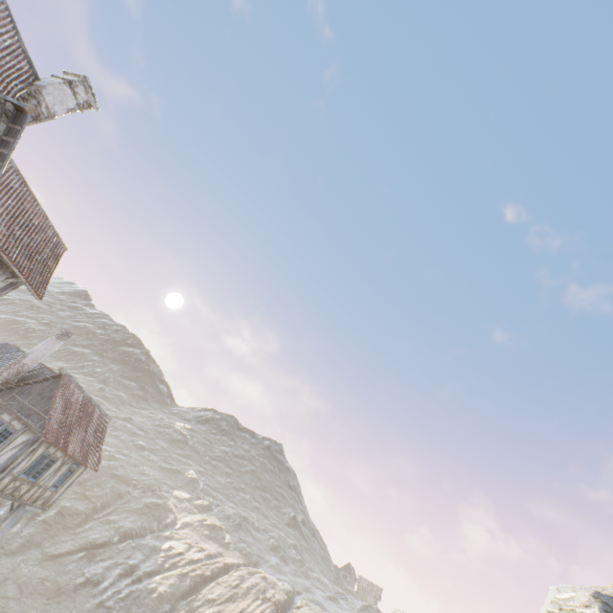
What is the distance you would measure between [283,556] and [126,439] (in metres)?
41.7

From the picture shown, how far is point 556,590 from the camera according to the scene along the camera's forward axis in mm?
17453

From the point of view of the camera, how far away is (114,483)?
4884cm

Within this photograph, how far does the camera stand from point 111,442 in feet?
205

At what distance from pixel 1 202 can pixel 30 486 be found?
15.5m

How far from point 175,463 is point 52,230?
73.4 m

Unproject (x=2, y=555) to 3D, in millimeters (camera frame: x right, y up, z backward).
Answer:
(-28665, -23428, -28891)

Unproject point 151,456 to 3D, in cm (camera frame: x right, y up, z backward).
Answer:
(-3460, -3353, -6856)

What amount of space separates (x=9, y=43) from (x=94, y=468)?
23742 millimetres

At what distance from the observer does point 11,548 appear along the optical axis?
30.0 metres

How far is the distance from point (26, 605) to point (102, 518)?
14.8 meters

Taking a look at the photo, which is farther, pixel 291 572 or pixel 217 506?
pixel 217 506

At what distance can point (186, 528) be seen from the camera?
50.3 meters

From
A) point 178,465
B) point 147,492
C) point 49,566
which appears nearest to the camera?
point 49,566

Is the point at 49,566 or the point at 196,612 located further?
the point at 196,612

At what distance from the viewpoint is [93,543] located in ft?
118

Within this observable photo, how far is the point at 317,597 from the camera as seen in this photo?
176 feet

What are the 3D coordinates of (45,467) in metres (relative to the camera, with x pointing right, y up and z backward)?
(-15.12, -9.35, -17.75)

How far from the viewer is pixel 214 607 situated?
117ft

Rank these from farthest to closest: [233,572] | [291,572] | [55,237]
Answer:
[291,572] > [233,572] > [55,237]

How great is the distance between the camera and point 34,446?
53.7ft

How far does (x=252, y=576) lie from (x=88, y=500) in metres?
25.4
